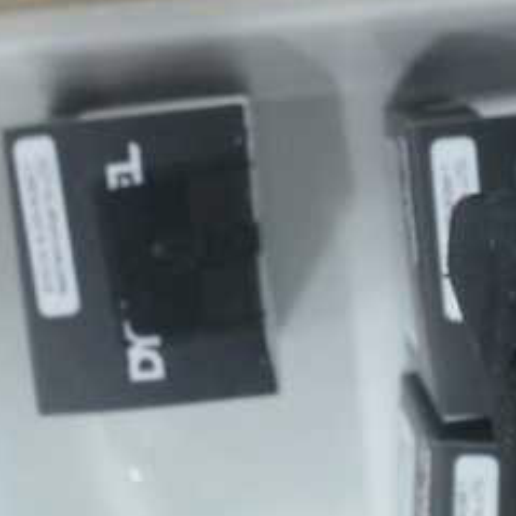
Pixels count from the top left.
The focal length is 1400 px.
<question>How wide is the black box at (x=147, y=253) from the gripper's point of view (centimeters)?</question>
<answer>4.5</answer>
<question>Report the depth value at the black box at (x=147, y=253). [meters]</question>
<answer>0.265</answer>
